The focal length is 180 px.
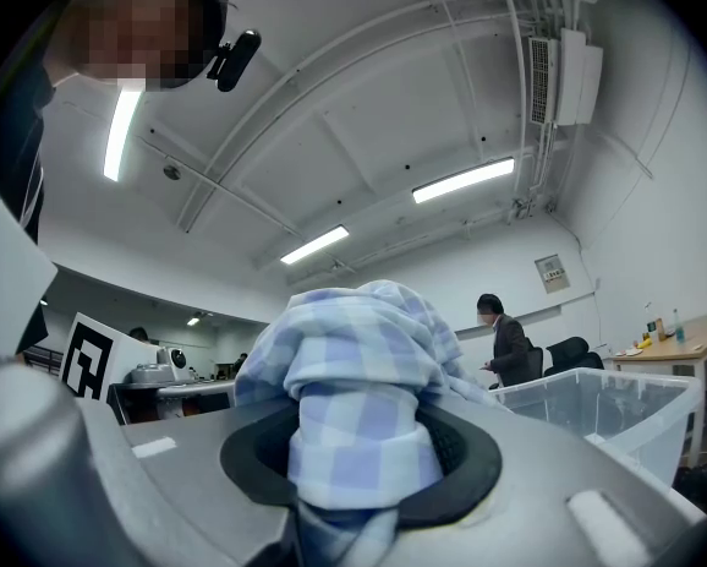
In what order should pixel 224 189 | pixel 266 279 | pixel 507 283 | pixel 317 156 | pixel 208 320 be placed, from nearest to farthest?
pixel 224 189, pixel 317 156, pixel 507 283, pixel 266 279, pixel 208 320

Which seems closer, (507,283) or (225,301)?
(507,283)

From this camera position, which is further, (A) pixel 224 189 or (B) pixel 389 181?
(B) pixel 389 181

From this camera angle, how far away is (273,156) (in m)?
1.92

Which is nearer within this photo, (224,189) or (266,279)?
(224,189)

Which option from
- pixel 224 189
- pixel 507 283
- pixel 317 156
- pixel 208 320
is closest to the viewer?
pixel 224 189

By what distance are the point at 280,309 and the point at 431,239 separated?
3.37 m

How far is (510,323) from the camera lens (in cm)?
115.0

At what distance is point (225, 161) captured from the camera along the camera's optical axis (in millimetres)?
1823

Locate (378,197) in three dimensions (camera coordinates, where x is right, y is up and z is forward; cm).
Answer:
(33.2, 116.3, 237.9)

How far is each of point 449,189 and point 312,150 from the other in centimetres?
162.9

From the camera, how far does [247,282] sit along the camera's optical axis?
11.246 ft

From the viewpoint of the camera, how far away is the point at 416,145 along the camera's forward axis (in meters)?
1.89

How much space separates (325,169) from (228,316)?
113.48 inches

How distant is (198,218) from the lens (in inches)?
93.15

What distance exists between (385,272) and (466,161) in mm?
2233

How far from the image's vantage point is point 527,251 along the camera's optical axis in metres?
2.22

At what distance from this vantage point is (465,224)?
2485 millimetres

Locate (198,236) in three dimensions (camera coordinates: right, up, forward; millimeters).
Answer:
(-2789, 872, 2765)

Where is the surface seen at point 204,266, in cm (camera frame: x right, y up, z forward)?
(-260.6, 33.2, 276.6)

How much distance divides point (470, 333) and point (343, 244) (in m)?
2.65

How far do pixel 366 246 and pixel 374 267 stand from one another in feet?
1.59

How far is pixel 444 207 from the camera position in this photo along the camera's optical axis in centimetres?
267.9
